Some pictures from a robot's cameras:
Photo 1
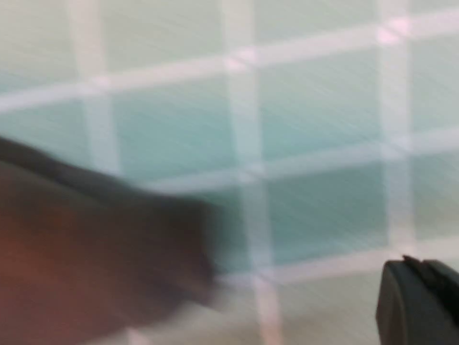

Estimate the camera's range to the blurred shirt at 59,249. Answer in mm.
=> It's roughly 144 mm from the lens.
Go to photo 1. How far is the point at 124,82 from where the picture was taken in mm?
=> It's roughly 138 mm from the lens.
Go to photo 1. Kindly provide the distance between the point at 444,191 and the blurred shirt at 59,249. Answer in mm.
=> About 124 mm.
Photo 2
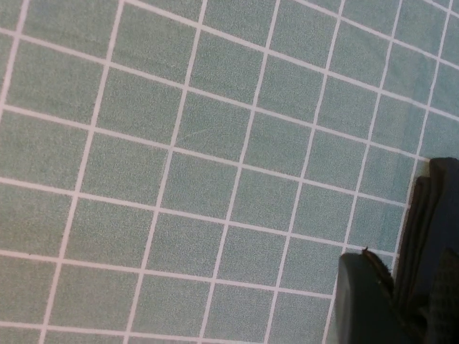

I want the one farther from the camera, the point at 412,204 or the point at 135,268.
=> The point at 412,204, I'd say.
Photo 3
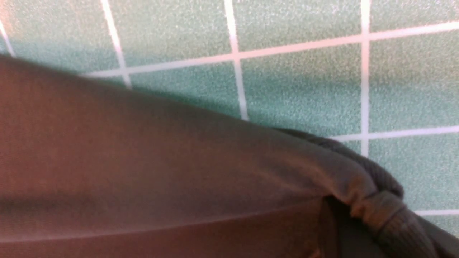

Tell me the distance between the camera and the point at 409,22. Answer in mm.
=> Somewhere near 108 mm.
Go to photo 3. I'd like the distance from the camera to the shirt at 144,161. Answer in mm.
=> Depth: 122 mm.
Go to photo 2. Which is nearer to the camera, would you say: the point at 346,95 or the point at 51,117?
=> It looks like the point at 51,117 is nearer.
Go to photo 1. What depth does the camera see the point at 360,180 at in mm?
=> 136 mm or so.
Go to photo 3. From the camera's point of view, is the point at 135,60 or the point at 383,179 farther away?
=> The point at 135,60, by depth.
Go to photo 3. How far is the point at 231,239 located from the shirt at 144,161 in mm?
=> They're about 45 mm apart.
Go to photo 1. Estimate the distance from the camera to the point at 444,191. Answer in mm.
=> Its depth is about 133 mm.
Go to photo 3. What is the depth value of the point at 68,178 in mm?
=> The camera is 128 mm from the point at 68,178.
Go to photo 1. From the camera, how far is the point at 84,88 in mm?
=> It's about 139 mm away.
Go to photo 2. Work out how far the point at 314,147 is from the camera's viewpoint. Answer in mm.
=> 312 mm or so.
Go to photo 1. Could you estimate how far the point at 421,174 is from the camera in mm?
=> Close to 133 mm.
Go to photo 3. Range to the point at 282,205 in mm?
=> About 118 mm from the camera.
